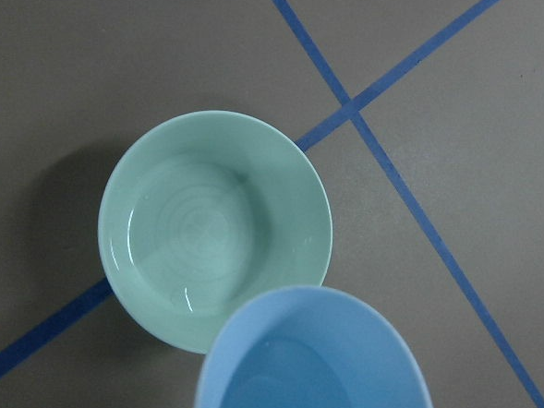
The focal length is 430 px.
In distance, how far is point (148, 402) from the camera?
22.7 centimetres

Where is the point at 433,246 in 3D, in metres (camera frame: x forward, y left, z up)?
(0.320, -0.121, -0.032)

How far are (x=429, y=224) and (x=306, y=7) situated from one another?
0.182 meters

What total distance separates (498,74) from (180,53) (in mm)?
280

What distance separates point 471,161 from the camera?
347mm

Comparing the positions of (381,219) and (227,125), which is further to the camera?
(381,219)

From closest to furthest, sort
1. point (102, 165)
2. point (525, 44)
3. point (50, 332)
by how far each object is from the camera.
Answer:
point (50, 332)
point (102, 165)
point (525, 44)

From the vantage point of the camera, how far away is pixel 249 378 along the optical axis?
170 millimetres

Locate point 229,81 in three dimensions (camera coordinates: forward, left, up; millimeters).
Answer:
(270, 27, 78)

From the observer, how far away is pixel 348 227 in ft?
0.959

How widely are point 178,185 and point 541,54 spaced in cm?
37.2

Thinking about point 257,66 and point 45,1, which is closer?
point 45,1

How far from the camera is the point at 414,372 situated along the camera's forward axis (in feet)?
0.490

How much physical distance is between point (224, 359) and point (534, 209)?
0.336m

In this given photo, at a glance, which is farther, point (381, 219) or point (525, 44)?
point (525, 44)

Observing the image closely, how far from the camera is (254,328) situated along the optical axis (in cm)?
15.1

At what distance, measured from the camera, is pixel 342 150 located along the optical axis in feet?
0.979

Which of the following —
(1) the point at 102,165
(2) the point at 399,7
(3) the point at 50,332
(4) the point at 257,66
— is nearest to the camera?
(3) the point at 50,332

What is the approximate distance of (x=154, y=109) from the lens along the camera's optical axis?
24.9cm

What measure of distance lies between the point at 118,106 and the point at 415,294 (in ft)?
0.770

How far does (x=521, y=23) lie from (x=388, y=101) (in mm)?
188

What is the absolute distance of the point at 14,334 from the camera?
0.207 meters

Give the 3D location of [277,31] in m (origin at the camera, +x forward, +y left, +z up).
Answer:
(0.289, -0.004, 0.118)
